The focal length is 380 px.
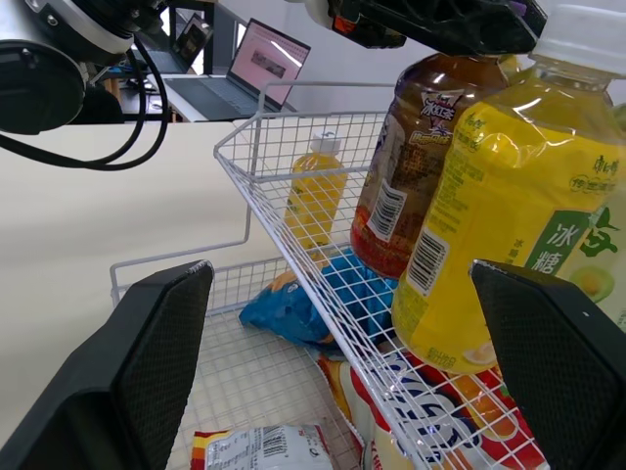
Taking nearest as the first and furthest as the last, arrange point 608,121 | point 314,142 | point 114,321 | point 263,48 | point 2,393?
1. point 114,321
2. point 608,121
3. point 2,393
4. point 314,142
5. point 263,48

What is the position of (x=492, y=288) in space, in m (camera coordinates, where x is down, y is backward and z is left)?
(0.013, -0.095, -0.044)

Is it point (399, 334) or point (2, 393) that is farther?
point (2, 393)

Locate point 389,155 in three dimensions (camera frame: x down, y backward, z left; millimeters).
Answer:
(-45, -216, -41)

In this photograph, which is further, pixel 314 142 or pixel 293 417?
pixel 314 142

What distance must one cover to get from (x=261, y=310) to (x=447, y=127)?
216 millimetres

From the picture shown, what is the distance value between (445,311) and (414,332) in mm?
23

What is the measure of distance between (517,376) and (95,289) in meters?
0.383

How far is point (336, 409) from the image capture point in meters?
0.310

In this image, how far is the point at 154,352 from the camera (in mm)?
66

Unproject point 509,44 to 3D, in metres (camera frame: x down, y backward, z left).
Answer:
(-0.079, -0.158, -0.080)

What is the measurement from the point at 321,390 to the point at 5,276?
1.031 ft

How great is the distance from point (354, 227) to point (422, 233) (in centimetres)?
7.8

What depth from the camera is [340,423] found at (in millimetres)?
299

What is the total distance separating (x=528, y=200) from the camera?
139mm

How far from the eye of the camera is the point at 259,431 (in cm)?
25.8

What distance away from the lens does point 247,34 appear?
1210 millimetres

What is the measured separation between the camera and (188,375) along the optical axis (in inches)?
3.31

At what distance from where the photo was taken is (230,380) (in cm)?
31.7

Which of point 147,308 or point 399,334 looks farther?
point 399,334

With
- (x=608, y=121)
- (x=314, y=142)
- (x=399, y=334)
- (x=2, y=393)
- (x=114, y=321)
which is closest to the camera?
(x=114, y=321)

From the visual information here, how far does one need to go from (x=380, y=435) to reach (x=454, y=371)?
0.076 m

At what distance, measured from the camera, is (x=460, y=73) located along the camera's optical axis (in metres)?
0.181
